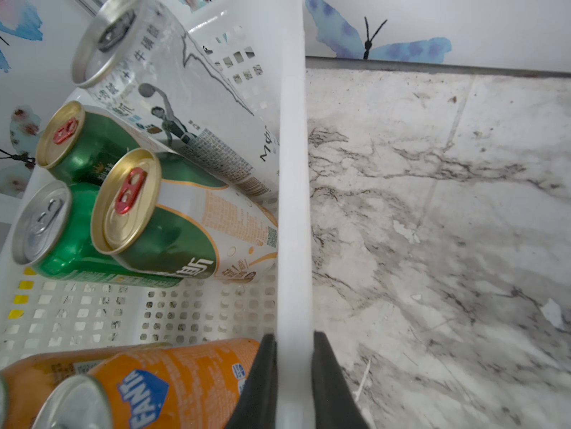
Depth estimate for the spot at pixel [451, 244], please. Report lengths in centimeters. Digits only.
16.0
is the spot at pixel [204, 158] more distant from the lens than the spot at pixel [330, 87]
Nope.
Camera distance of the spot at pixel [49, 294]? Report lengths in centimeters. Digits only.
19.2
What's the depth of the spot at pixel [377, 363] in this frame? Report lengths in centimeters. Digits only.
15.4
